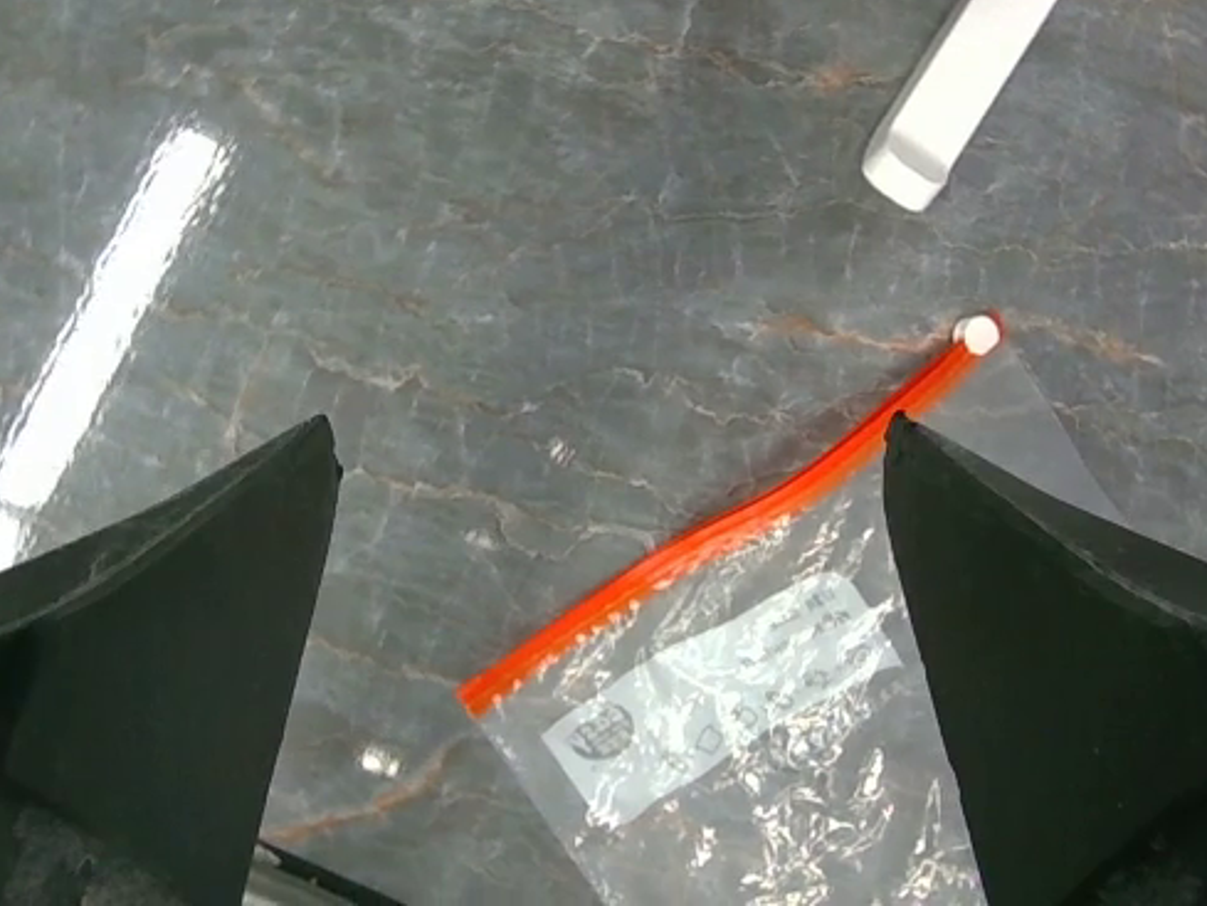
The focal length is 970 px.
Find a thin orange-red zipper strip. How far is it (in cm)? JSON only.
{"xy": [731, 529], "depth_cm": 37.1}
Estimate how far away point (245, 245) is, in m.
0.363
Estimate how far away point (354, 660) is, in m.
0.372
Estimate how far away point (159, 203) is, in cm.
35.9
